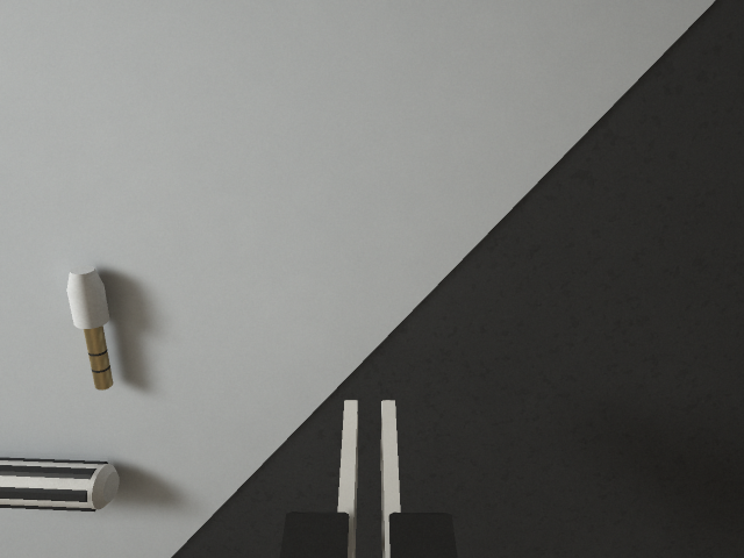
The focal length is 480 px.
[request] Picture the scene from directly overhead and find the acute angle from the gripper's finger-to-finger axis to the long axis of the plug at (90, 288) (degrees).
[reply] 85
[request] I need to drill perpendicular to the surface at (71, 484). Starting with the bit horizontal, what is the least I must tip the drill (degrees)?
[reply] 37
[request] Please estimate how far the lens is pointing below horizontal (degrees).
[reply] 64
